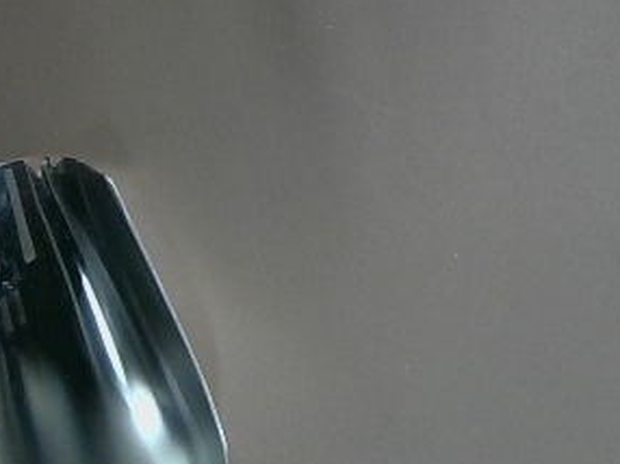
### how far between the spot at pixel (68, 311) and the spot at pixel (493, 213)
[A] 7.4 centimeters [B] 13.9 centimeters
[B] 13.9 centimeters

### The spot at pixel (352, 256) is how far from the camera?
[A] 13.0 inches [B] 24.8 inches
[A] 13.0 inches

